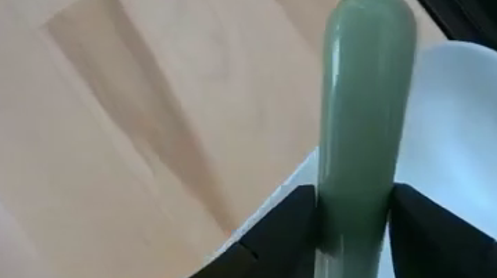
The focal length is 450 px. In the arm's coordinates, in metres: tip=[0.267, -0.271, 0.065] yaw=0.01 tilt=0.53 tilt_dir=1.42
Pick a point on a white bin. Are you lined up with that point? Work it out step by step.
White bin: pixel (496, 152)
Where the gripper would land: (358, 206)
Gap right in the picture ≈ 0.069 m
Gap up in the picture ≈ 0.021 m
Picture right, in the arm's axes = (cos(yaw), sin(yaw)) = (cos(0.01), sin(0.01)) = (1.000, 0.010)
Picture up, in the arm's axes = (-sin(yaw), cos(yaw)) = (-0.010, 1.000)
Move = gap right × picture right + gap up × picture up = 0.069 × (1.000, 0.010) + 0.021 × (-0.010, 1.000) = (0.069, 0.022) m
Target = tip + move = (0.267, -0.271) + (0.069, 0.022) = (0.336, -0.249) m
Distance to move = √(0.069² + 0.022²) = 0.072 m
Lined up (within 0.02 m)? 0.072 ≥ 0.02, so no
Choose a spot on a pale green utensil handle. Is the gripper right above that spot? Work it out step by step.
Pale green utensil handle: pixel (359, 83)
Where the gripper would land: (358, 206)
Gap right in the picture ≈ -0.005 m
Gap up in the picture ≈ 0.022 m
Picture right, in the arm's axes = (cos(yaw), sin(yaw)) = (cos(0.01), sin(0.01)) = (1.000, 0.010)
Picture up, in the arm's axes = (-sin(yaw), cos(yaw)) = (-0.010, 1.000)
Move = gap right × picture right + gap up × picture up = -0.005 × (1.000, 0.010) + 0.022 × (-0.010, 1.000) = (-0.005, 0.022) m
Target = tip + move = (0.267, -0.271) + (-0.005, 0.022) = (0.262, -0.249) m
Distance to move = √((-0.005)² + 0.022²) = 0.023 m
Lined up (within 0.02 m)? 0.023 ≥ 0.02, so no
